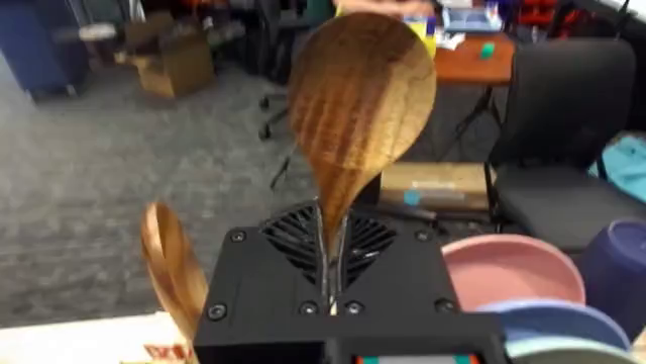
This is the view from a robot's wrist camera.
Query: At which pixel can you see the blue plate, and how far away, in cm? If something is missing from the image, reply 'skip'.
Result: [550, 323], 26 centimetres
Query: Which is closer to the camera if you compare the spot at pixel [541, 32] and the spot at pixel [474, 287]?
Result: Looks like the spot at pixel [474, 287].
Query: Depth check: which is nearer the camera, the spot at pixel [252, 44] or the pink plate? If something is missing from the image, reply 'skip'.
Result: Looks like the pink plate.
